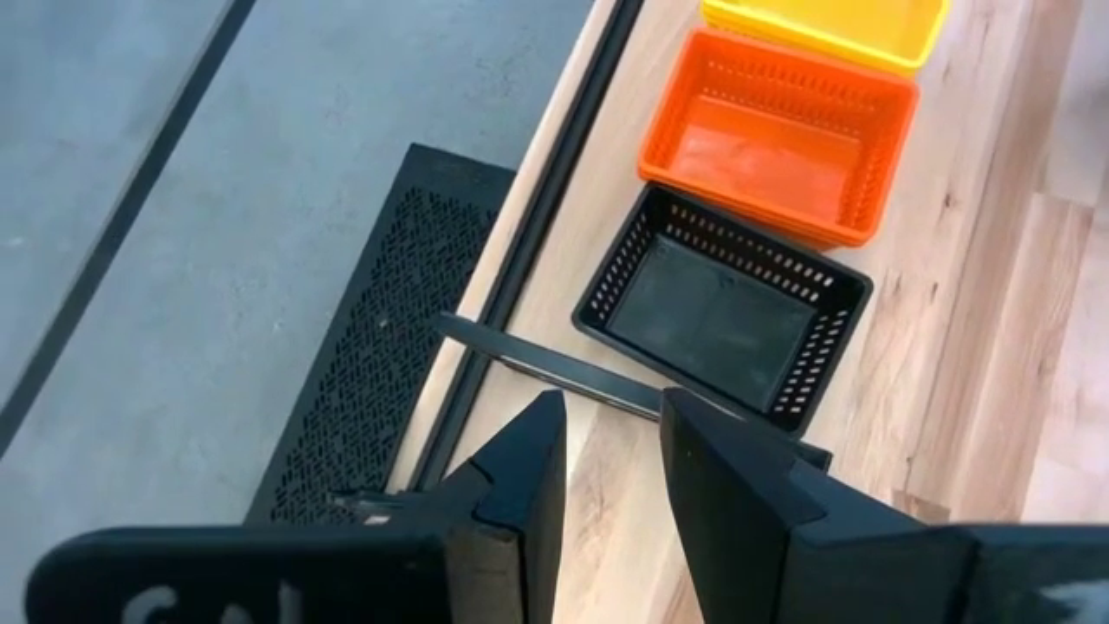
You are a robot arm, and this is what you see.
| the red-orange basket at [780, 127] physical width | 15.6 centimetres. |
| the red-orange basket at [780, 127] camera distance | 42.5 centimetres. |
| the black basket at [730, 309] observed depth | 40.8 centimetres. |
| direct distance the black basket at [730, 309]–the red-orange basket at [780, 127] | 14.7 centimetres. |
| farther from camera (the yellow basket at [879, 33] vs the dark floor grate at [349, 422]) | The dark floor grate. |
